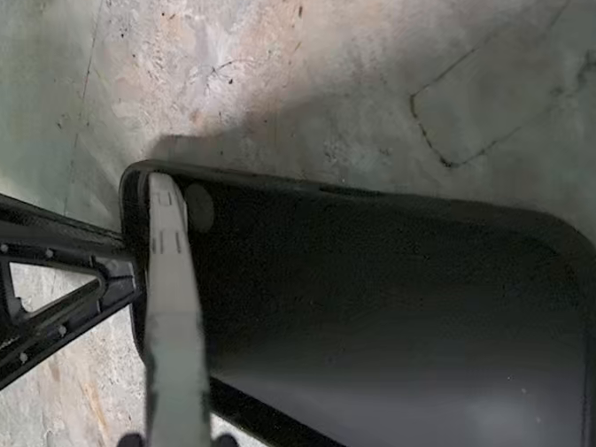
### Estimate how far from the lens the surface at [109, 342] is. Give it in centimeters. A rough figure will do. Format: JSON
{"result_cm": 26}

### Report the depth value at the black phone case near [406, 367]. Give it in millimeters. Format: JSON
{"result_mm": 159}

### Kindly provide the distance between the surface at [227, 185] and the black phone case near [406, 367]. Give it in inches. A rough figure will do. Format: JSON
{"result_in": 3}

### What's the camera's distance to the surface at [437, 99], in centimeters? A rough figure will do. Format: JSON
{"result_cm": 14}

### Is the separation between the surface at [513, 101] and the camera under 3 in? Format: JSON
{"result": false}

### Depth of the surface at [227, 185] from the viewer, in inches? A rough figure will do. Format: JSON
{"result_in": 7}

